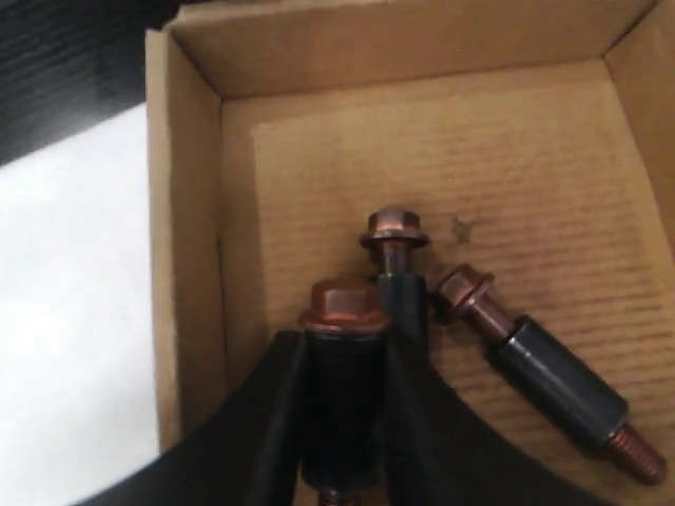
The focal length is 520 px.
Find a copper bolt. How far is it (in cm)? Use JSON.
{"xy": [394, 234], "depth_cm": 14.8}
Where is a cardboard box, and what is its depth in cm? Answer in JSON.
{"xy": [519, 118], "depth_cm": 17.8}
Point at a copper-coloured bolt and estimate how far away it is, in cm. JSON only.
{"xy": [345, 306], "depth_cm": 10.8}
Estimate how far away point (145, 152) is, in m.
0.174
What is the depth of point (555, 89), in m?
0.181
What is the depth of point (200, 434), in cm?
7.5
